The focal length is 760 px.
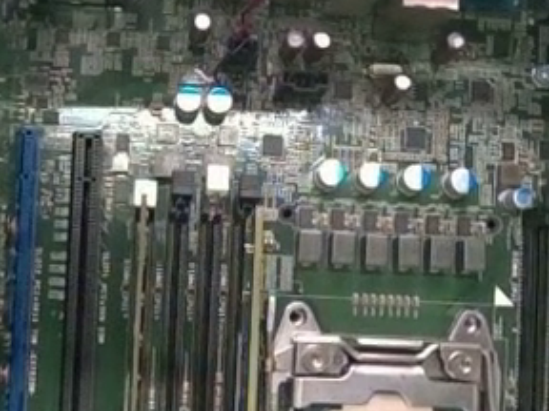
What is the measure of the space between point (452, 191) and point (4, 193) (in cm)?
13.7

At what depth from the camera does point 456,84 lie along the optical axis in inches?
10.05

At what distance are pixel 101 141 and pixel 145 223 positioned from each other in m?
0.03

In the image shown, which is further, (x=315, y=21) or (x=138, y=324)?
(x=315, y=21)

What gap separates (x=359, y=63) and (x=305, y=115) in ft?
0.08

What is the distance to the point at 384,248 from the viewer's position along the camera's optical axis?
0.24 metres

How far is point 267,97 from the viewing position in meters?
0.24

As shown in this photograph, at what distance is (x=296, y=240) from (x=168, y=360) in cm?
5.4

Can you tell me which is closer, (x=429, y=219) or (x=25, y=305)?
(x=25, y=305)

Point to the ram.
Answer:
[254, 375]

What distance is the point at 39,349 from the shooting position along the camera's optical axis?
0.22 meters

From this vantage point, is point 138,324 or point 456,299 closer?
point 138,324

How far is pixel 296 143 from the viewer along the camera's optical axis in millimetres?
244

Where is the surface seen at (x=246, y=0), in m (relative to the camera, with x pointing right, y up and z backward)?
(-0.009, 0.064, -0.242)

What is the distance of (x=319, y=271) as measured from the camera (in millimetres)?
240

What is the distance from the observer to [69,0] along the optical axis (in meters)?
0.24

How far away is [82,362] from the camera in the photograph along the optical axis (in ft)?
0.73

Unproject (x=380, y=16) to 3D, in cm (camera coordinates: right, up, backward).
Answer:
(3.2, 5.8, -24.3)
